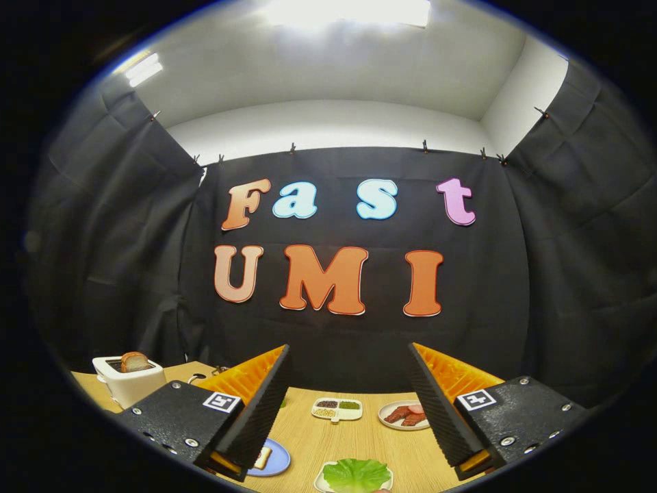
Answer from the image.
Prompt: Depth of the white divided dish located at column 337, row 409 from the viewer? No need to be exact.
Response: I'd say 0.52 metres.

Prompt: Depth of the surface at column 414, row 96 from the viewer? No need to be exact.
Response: I'd say 1.44 metres.

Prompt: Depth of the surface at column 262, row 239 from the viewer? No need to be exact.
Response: I'd say 1.04 metres.

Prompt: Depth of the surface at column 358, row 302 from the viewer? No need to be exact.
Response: I'd say 0.85 metres.

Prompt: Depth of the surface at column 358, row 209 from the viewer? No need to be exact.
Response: I'd say 0.96 metres.

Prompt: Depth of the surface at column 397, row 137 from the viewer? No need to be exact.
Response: I'd say 1.35 metres.

